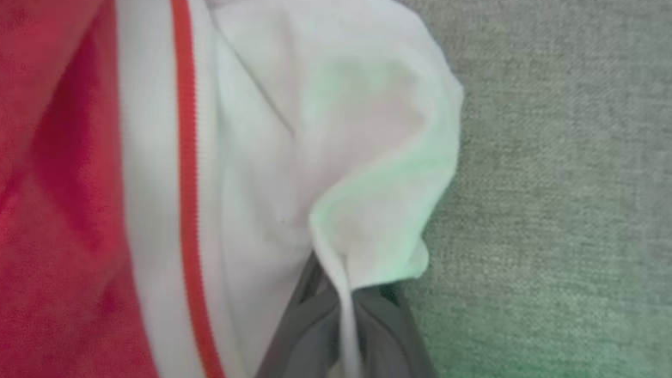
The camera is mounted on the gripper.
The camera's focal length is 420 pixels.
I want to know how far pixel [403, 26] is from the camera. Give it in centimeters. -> approximately 9.3 centimeters
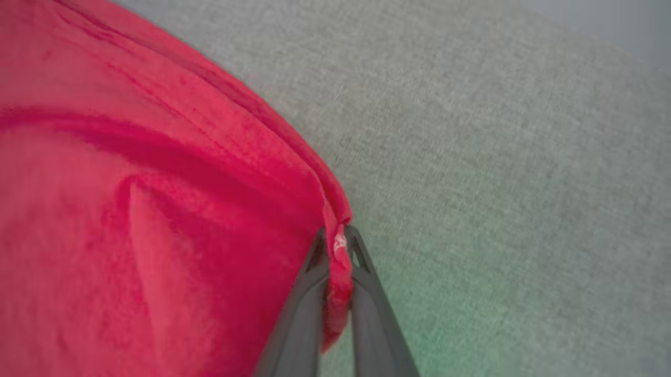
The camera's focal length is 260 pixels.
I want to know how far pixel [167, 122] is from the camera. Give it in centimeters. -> approximately 12.6 centimeters
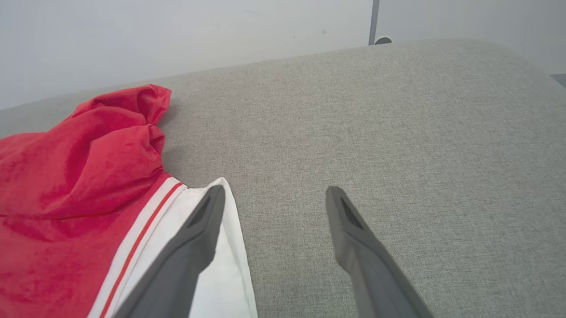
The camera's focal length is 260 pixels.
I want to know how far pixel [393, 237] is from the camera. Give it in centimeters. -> approximately 20.0 centimeters
